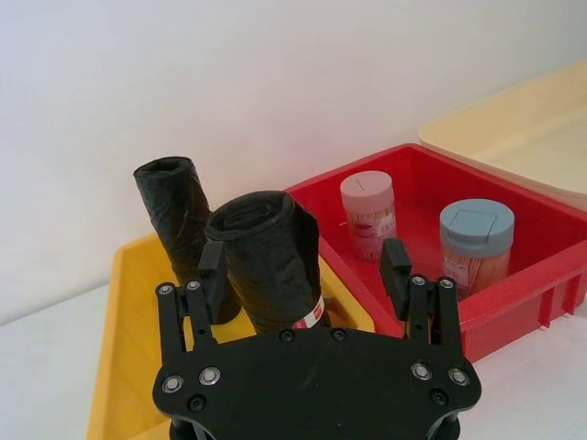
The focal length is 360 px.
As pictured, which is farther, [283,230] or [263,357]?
[283,230]

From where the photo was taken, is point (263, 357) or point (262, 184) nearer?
point (263, 357)

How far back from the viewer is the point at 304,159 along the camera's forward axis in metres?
0.489

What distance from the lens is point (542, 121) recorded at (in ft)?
1.812

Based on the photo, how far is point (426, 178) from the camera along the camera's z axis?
426mm

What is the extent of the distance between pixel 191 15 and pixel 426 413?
0.404m

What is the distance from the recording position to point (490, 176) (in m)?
0.334

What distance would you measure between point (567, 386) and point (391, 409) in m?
0.230

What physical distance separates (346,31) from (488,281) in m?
0.336

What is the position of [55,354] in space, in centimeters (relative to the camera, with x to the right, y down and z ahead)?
(-24.0, 13.5, 36.2)

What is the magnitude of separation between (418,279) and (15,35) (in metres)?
0.395

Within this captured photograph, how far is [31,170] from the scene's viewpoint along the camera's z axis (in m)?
0.362

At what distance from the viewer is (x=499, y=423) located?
23.4 cm

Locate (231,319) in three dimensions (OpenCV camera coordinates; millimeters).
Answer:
(-59, 96, 351)

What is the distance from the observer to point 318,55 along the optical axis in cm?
44.2

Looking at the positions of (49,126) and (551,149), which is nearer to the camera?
(49,126)

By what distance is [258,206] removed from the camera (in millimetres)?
191
